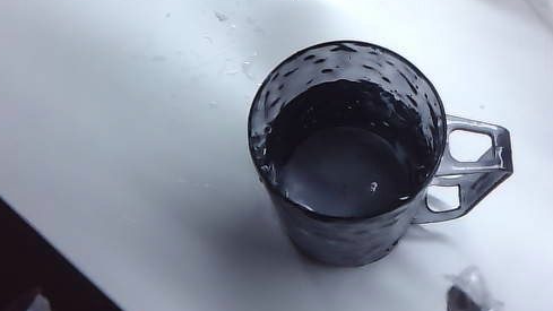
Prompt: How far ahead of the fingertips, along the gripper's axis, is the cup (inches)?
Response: 6.5 inches

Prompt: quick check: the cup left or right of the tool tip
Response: right

